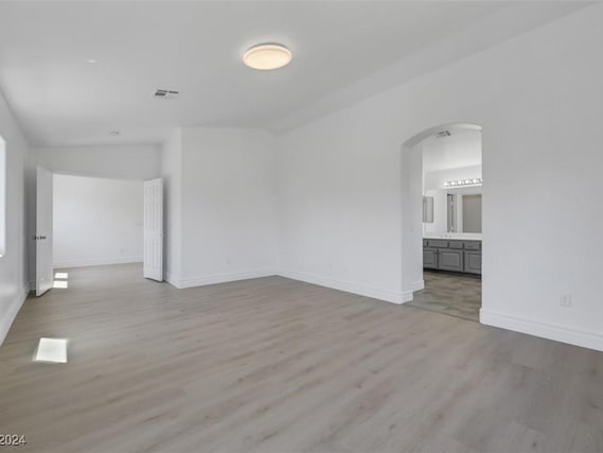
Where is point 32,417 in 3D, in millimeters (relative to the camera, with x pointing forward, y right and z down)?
(1969, -1579, 1119)

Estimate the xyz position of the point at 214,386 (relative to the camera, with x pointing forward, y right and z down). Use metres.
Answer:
(2.32, -0.60, 1.11)

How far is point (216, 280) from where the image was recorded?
237 inches

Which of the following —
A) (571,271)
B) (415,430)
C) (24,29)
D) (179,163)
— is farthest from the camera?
(179,163)

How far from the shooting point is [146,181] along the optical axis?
22.0ft

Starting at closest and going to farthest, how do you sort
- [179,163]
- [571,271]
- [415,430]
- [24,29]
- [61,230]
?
1. [415,430]
2. [24,29]
3. [571,271]
4. [179,163]
5. [61,230]

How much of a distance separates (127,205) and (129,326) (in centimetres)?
672

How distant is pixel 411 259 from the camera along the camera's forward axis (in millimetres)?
4807

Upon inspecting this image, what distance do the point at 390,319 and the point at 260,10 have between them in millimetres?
3255

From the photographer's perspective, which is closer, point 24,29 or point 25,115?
point 24,29

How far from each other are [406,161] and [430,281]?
2573 millimetres

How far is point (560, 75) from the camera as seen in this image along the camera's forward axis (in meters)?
3.03

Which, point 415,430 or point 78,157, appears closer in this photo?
point 415,430

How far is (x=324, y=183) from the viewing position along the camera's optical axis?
5648 millimetres

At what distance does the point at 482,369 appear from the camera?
2506 millimetres

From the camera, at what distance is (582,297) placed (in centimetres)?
294

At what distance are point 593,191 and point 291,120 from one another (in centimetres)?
429

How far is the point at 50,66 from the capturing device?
3118 millimetres

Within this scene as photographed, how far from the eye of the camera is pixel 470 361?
105 inches

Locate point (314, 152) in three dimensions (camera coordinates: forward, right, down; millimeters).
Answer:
(5861, 225, -1307)

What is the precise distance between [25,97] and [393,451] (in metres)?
4.90

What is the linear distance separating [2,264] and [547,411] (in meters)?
4.79

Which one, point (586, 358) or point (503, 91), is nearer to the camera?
point (586, 358)
